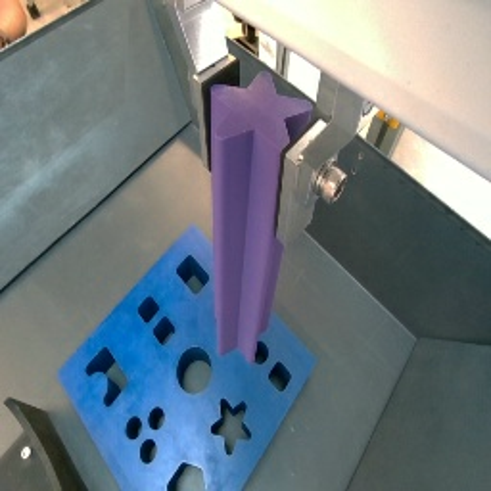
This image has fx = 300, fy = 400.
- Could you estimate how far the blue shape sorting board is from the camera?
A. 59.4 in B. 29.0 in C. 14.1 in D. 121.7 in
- C
